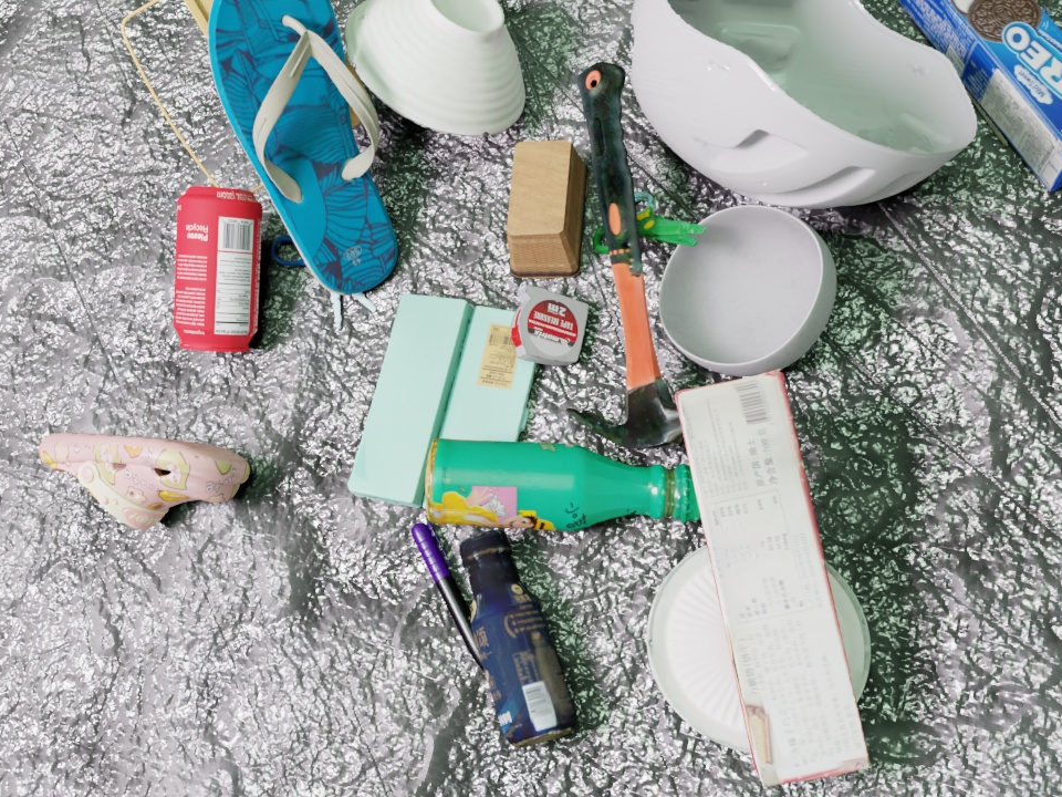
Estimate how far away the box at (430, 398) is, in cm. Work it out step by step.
Edge pixels: (464, 299), (405, 506)
Real size across the line of sight ~ 18.3 cm
Size in pixels = sqrt((464 - 405)**2 + (506 - 299)**2) = 215 px
Focal length ~ 1020 px
Distance = focal length * real size / size in pixels = 1020 * 18.3 / 215 = 86.8 cm
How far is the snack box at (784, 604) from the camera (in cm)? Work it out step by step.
Edge pixels: (729, 380), (816, 778)
Real size across the line of sight ~ 28.1 cm
Size in pixels = sqrt((816 - 729)**2 + (778 - 380)**2) = 407 px
Distance = focal length * real size / size in pixels = 1020 * 28.1 / 407 = 70.4 cm
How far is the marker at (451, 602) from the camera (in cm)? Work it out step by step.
Edge pixels: (414, 524), (481, 664)
Real size across the line of sight ~ 12.6 cm
Size in pixels = sqrt((481 - 414)**2 + (664 - 524)**2) = 155 px
Distance = focal length * real size / size in pixels = 1020 * 12.6 / 155 = 82.9 cm
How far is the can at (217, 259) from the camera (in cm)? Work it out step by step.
Edge pixels: (221, 187), (213, 351)
Real size across the line of sight ~ 14.8 cm
Size in pixels = sqrt((221 - 213)**2 + (351 - 187)**2) = 164 px
Distance = focal length * real size / size in pixels = 1020 * 14.8 / 164 = 92.0 cm
